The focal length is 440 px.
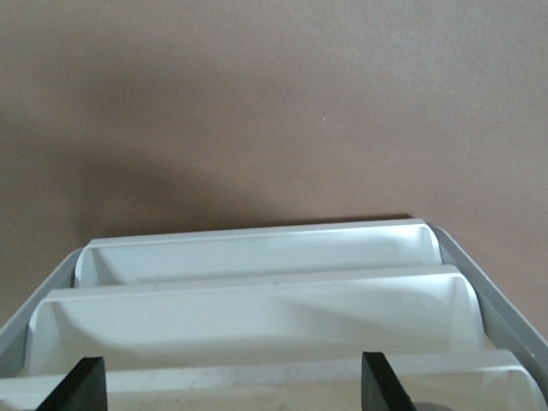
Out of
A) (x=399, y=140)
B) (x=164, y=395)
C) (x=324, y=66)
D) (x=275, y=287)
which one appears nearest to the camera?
(x=164, y=395)

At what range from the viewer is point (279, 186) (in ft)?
1.040

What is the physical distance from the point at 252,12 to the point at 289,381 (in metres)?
0.215

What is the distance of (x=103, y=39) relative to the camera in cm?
27.4

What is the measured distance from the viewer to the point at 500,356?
19.5cm

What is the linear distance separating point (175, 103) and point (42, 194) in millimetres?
123

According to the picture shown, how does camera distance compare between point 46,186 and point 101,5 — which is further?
point 46,186

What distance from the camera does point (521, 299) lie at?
360mm

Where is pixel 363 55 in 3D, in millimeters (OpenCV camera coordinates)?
(58, -98, 283)

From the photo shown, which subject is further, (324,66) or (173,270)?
(173,270)

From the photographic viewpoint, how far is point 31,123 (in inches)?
11.59

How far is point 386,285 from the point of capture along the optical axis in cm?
25.5

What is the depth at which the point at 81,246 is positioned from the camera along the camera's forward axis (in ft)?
1.091

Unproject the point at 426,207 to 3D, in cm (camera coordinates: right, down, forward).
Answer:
(11.4, 0.2, 32.6)

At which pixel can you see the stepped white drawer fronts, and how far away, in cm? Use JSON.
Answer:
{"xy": [239, 398], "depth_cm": 19.7}

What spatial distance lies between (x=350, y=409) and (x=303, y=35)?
21.7 cm

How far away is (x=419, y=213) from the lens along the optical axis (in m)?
0.328

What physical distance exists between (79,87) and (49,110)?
2.7 cm
